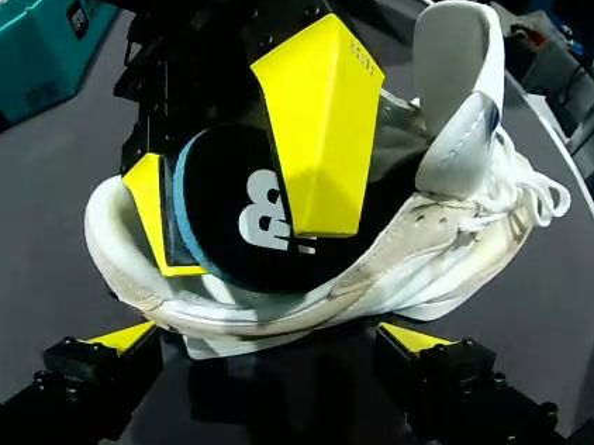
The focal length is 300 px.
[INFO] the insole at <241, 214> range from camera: 80 mm
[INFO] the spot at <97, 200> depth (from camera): 82 mm
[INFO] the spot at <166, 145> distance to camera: 99 mm
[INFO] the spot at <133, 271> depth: 84 mm
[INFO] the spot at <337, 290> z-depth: 101 mm
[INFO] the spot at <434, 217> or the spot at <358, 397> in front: the spot at <434, 217>
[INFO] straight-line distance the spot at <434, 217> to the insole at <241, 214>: 65 mm
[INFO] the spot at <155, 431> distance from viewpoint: 142 mm
